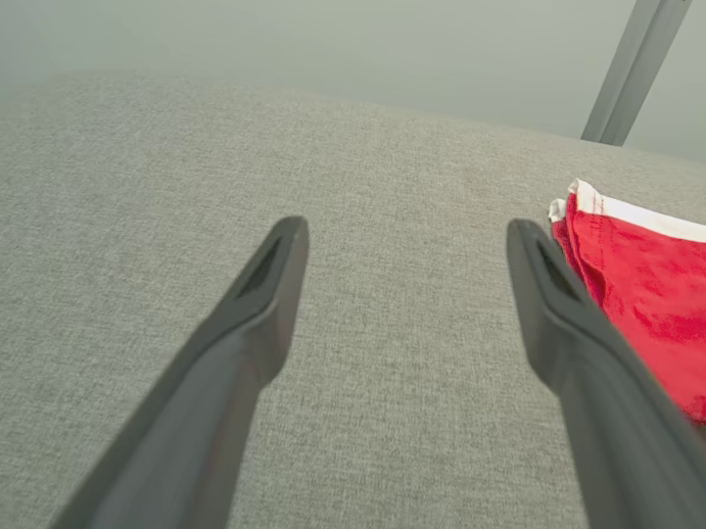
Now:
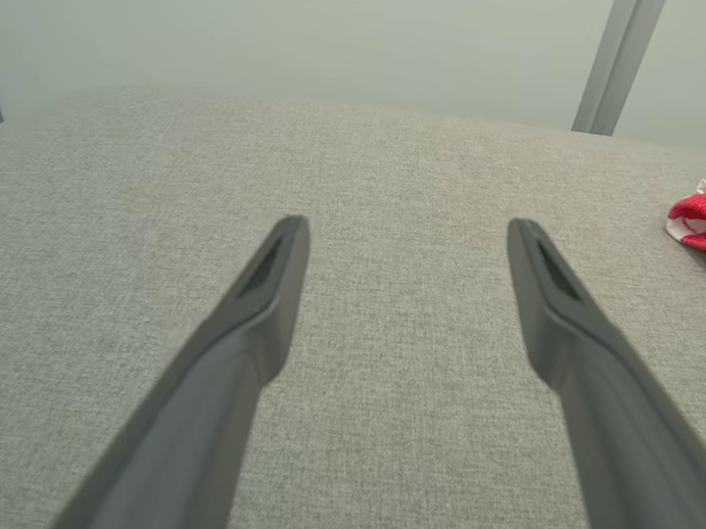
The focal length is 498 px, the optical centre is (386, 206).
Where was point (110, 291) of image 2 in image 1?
[59, 322]
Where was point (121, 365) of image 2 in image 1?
[60, 416]
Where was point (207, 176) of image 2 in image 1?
[184, 183]
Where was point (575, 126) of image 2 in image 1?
[586, 133]
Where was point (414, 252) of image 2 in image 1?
[407, 286]
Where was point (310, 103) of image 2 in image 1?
[305, 100]
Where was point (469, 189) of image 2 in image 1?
[472, 210]
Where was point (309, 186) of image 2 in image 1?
[295, 200]
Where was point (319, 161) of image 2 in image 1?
[309, 170]
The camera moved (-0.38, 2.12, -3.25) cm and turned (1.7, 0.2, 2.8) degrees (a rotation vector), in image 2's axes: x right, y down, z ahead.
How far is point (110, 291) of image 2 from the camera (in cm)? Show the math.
In image 1: (59, 322)
Lens distortion: small
With the camera's turn undone = (59, 322) rotated by (-1.7, -0.2, -2.8) degrees = (60, 354)
Parallax in y = 354 − 291 = 63 px
Pixels from centre = 354 − 206 = 148 px
Depth = (focal length × move down − pixels from centre × move ahead) ÷ parallax = (498 × 2.12 − 148 × (-3.25)) ÷ 63 = (1055.76 − (-481)) ÷ 63 = 1536.76 ÷ 63 = 24.4 cm
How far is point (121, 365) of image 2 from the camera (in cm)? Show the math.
In image 1: (60, 416)
Lens distortion: too large to triangulate
Depth by eye ≈ 20.8 cm
